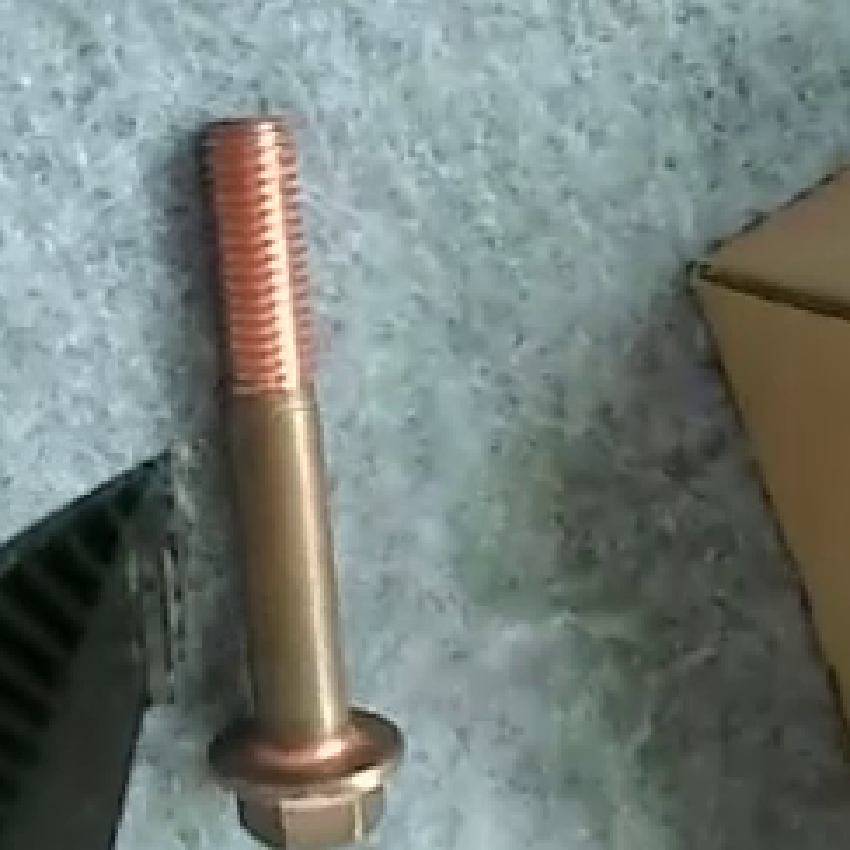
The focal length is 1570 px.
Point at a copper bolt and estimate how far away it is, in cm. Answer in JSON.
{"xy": [311, 761], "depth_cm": 16.0}
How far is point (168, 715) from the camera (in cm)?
16.7
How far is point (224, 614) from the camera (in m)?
0.167
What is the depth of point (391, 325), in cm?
17.1
